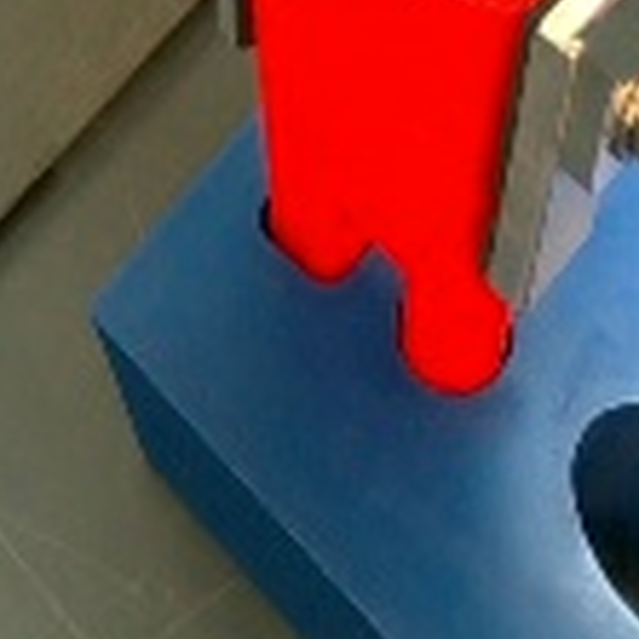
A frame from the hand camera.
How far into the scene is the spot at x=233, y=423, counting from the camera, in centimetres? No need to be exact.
17 centimetres
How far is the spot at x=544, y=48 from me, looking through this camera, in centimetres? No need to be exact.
11 centimetres
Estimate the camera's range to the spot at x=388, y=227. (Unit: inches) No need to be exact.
6 inches
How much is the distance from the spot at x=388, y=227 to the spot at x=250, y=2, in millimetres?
36 millimetres
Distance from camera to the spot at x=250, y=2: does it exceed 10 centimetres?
yes
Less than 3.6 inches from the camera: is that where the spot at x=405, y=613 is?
no
